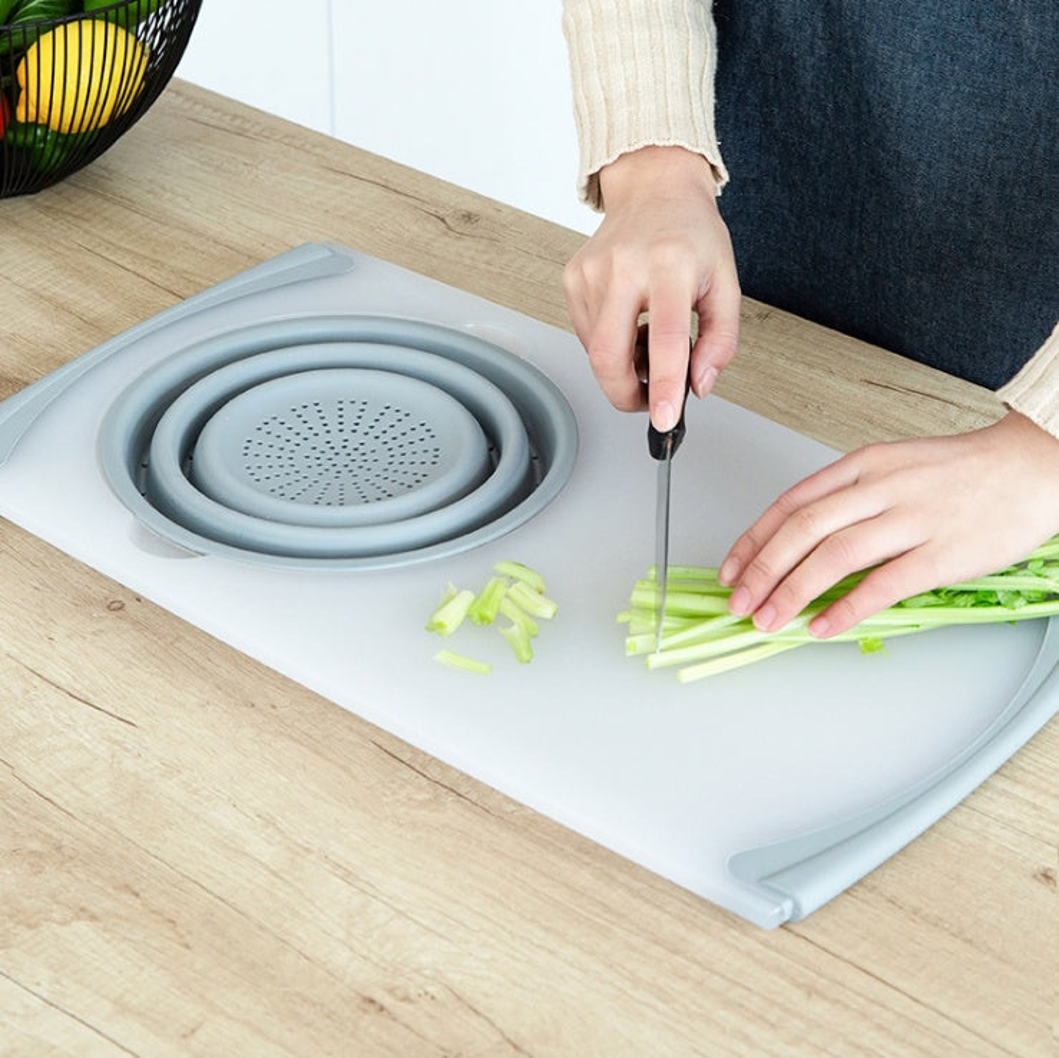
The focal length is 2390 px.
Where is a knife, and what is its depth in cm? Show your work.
Position in the image: (665, 462)
Edges: (657, 651), (688, 384)
Span in pixels = sqrt((688 - 657)^2 + (651 - 384)^2) = 269 px
Actual span: about 11.5 cm
Depth = focal length * actual span / span in pixels = 2390 * 11.5 / 269 = 102.2 cm
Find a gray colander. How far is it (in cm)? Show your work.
Position in the image: (340, 445)
Edges: (99, 449), (576, 436)
Span in pixels = sqrt((576 - 99)^2 + (449 - 436)^2) = 477 px
Actual span: about 22.9 cm
Depth = focal length * actual span / span in pixels = 2390 * 22.9 / 477 = 114.7 cm
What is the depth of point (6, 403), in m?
1.152
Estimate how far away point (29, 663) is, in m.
1.026
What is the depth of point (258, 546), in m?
1.078
